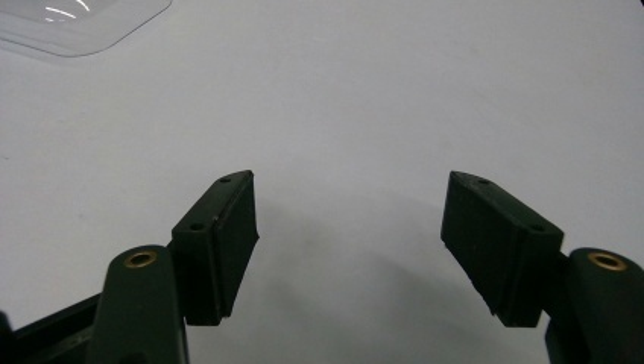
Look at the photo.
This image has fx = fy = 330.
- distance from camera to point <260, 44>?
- About 20.3 centimetres
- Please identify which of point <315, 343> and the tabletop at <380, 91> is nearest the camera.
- Point <315, 343>
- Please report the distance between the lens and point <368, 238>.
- About 13.2 centimetres
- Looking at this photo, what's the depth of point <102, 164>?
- About 14.8 centimetres
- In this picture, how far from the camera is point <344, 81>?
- About 18.7 centimetres
